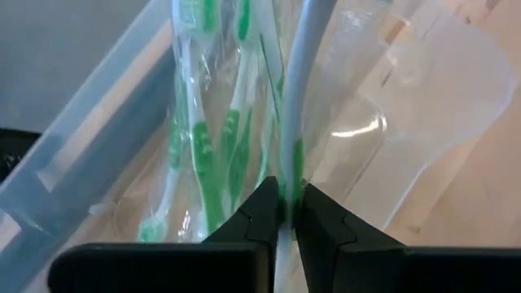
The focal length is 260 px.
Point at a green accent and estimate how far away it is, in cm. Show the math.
Position in the image: (241, 155)
Edge pixels: (231, 198), (252, 111)
Size in pixels = √((252 − 231)² + (198 − 111)²) = 89 px
Actual size ≈ 4.2 cm
Distance from the camera = focal length × actual size / size in pixels = 260 × 4.2 / 89 = 12.3 cm
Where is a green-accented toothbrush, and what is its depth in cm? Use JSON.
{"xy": [194, 12], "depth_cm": 9.7}
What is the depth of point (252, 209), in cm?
7.7
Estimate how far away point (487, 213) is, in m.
0.17
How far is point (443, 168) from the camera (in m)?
0.18
